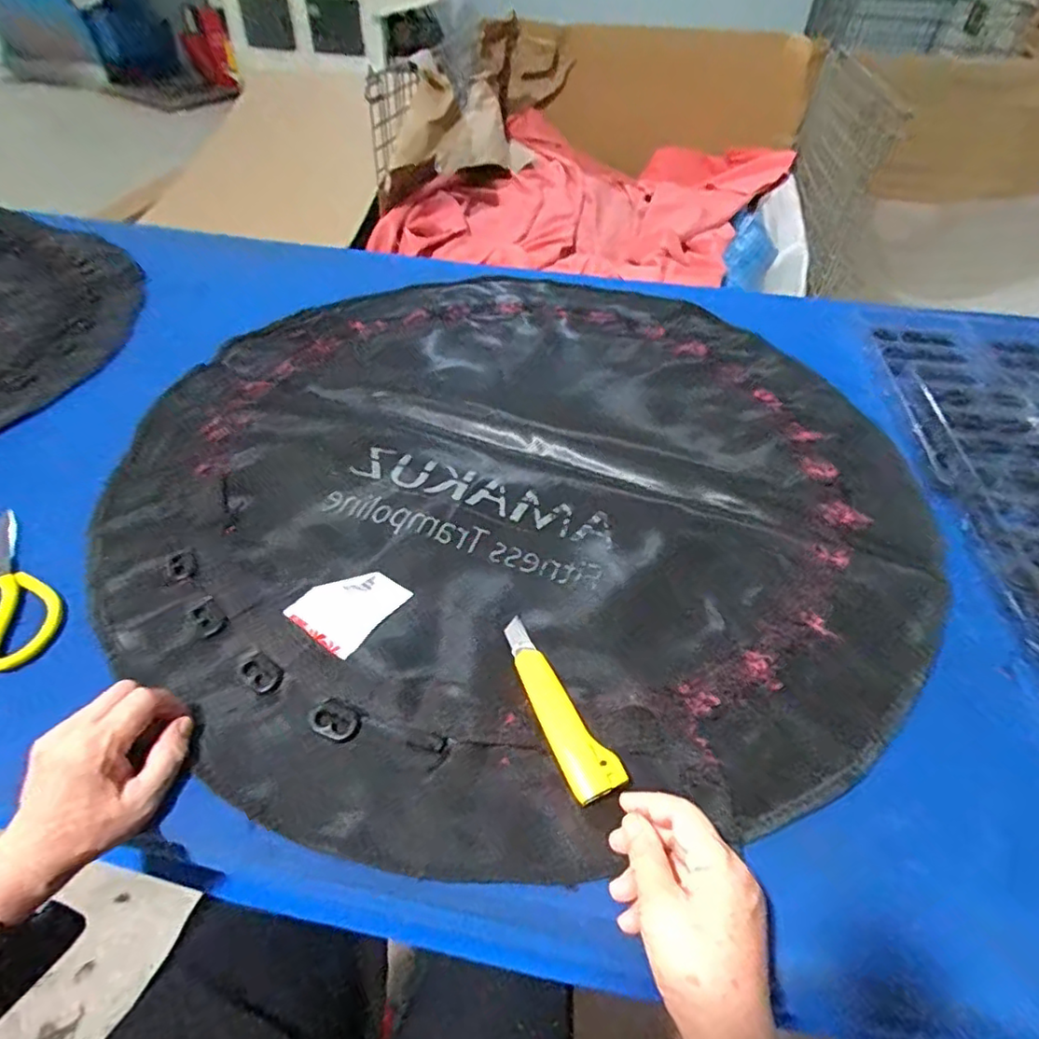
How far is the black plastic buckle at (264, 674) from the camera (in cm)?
51.6
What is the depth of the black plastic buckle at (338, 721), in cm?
48.4
